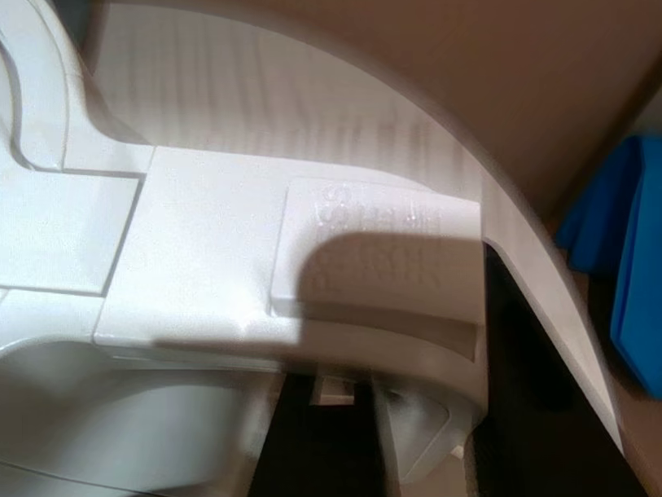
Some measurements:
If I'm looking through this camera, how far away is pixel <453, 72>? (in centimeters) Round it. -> I'd say 49 cm.
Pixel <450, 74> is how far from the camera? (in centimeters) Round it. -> Around 49 cm.
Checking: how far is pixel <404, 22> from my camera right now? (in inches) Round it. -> Estimated at 17 in.
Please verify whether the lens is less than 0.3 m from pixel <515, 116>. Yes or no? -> No
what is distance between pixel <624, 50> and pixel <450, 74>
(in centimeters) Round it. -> About 16 cm.
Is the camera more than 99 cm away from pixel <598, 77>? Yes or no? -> No
